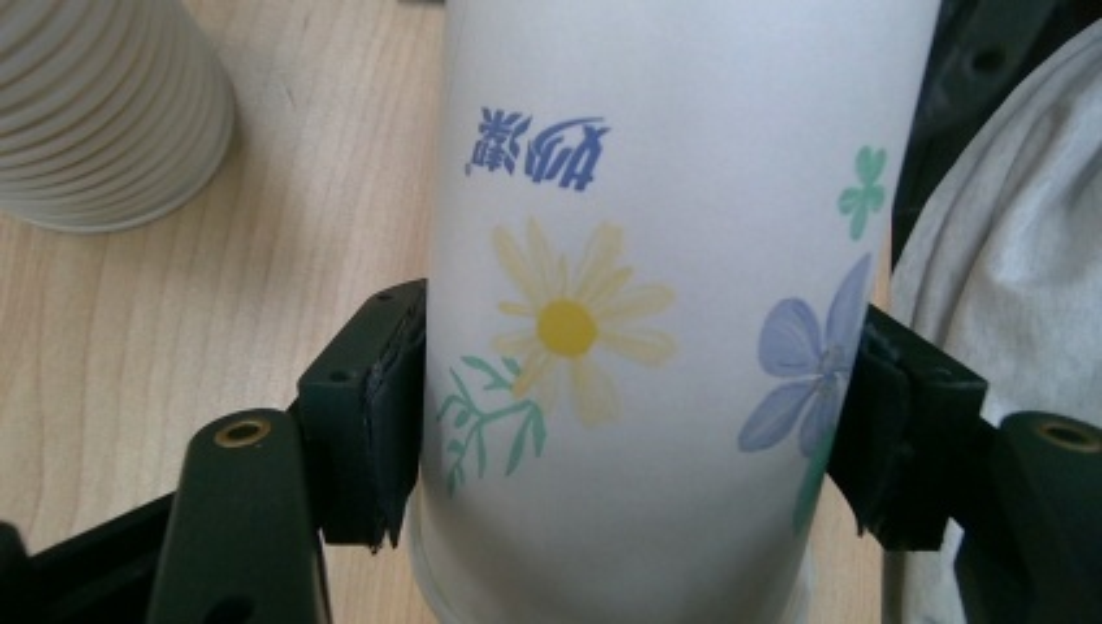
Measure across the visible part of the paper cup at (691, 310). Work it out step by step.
True size ≈ 5.1 cm
Edge pixels: (433, 293), (858, 322)
Size in the image = √((858 - 433)² + (322 - 293)²) = 426 px
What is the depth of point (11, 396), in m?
0.146
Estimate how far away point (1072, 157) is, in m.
0.185
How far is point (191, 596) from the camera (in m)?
0.046
